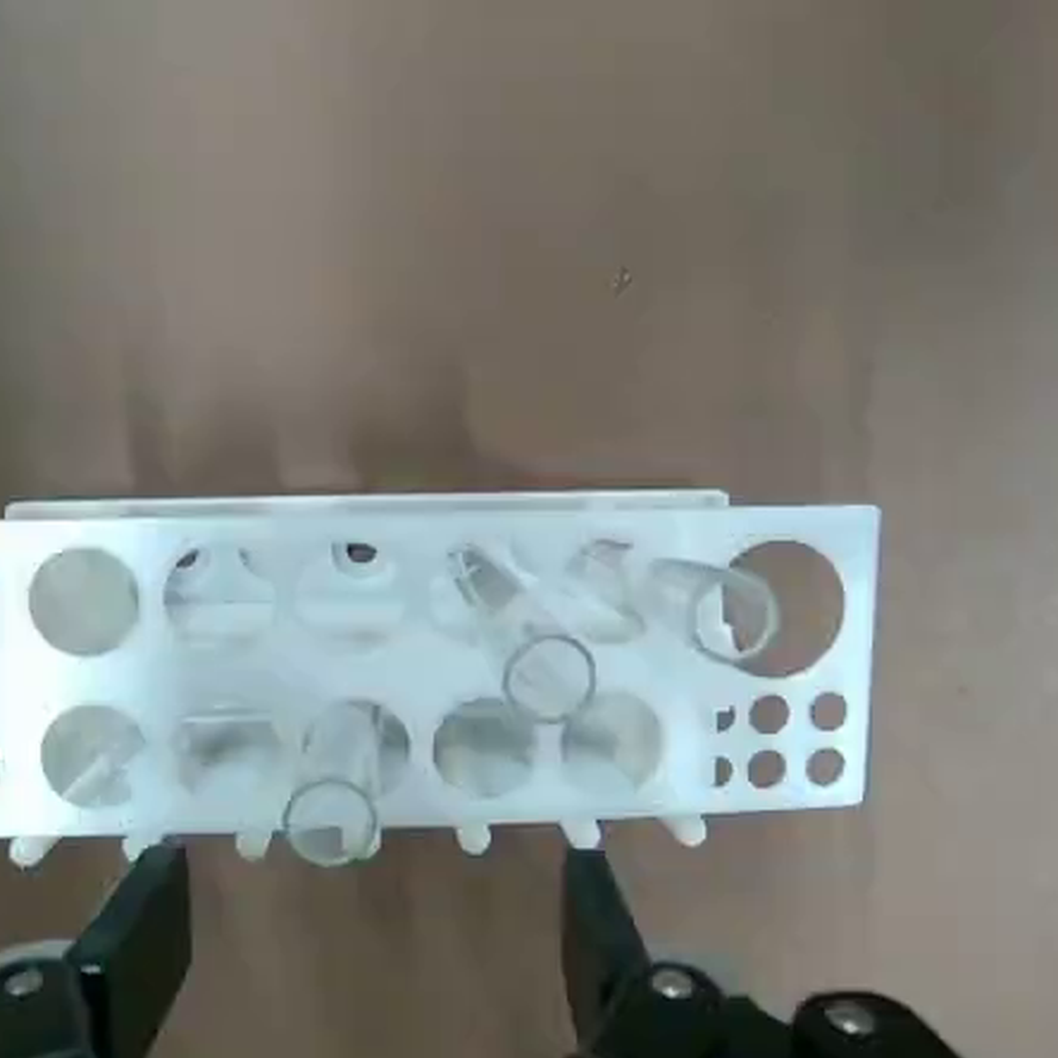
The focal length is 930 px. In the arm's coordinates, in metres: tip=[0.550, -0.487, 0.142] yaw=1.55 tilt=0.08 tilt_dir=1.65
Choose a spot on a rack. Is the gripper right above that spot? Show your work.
Rack: at (351, 670)
Spot straight below the gripper: (379, 816)
Gap right in the picture ≈ -0.006 m
Gap up in the picture ≈ 0.028 m
Picture right, in the arm's axes = (cos(yaw), sin(yaw)) = (cos(1.55), sin(1.55)) = (0.021, 1.000)
Picture up, in the arm's axes = (-sin(yaw), cos(yaw)) = (-1.000, 0.021)
Move = gap right · picture right + gap up · picture up = -0.006 · (0.021, 1.000) + 0.028 · (-1.000, 0.021) = (-0.028, -0.005) m
Target = tip + move = (0.550, -0.487) + (-0.028, -0.005) = (0.522, -0.492) m
Length of the move = √((-0.028)² + (-0.005)²) = 0.028 m
Lined up (within 0.02 m)? 0.028 ≥ 0.02, so no
